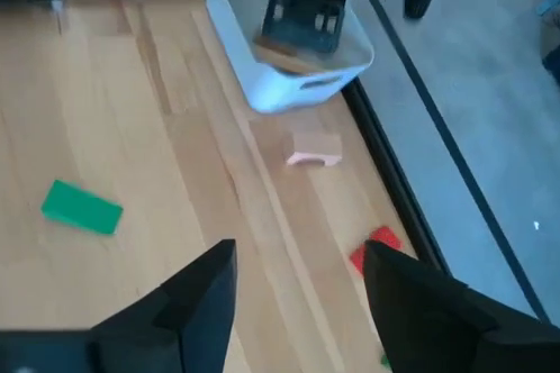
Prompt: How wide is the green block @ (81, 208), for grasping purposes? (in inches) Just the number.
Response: 1.4

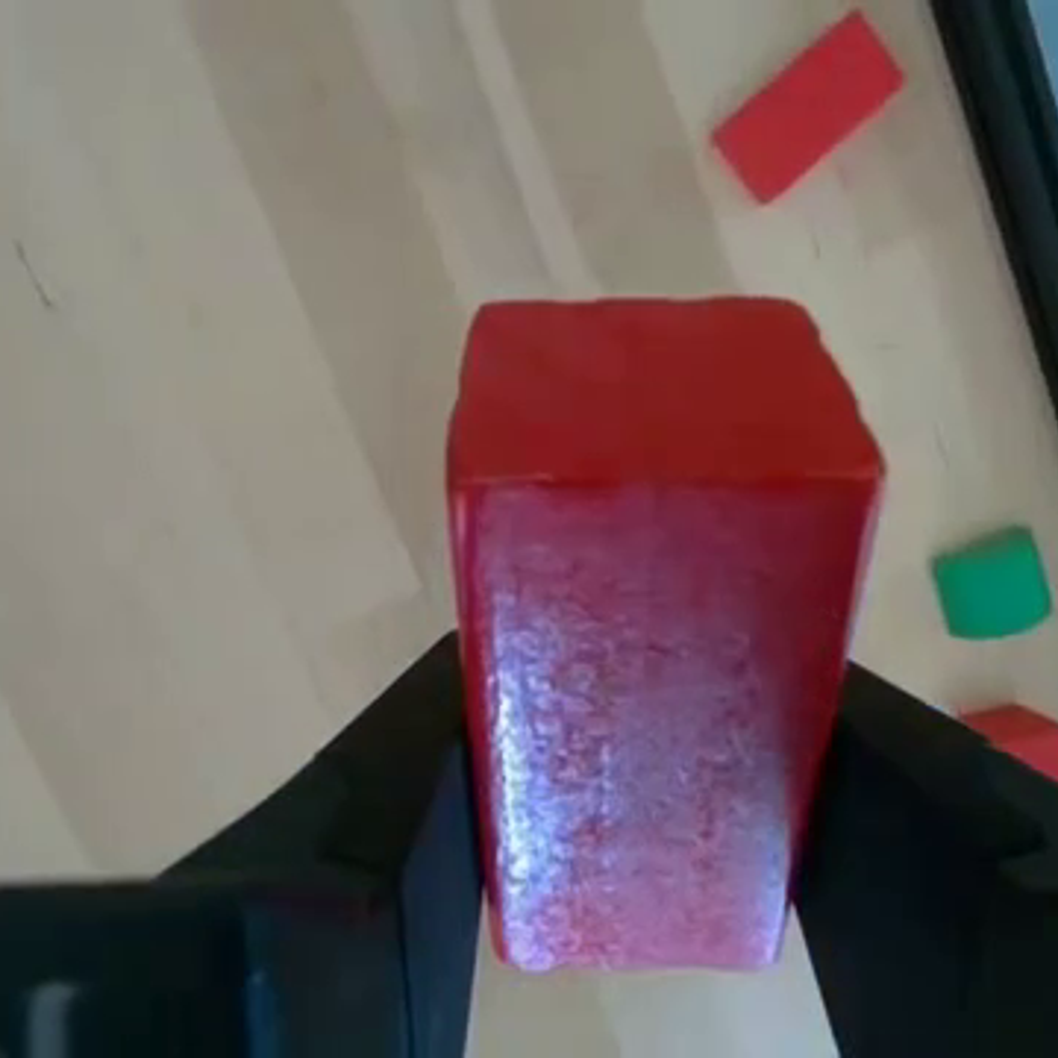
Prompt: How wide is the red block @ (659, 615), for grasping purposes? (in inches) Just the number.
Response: 1.2

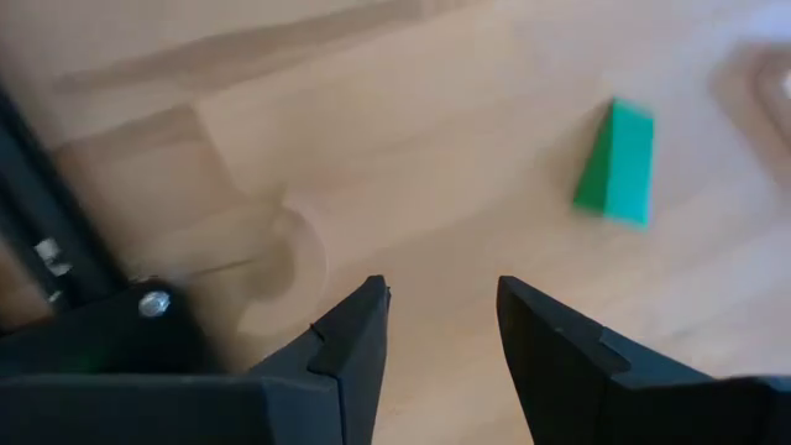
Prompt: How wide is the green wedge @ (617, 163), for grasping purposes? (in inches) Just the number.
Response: 1.4

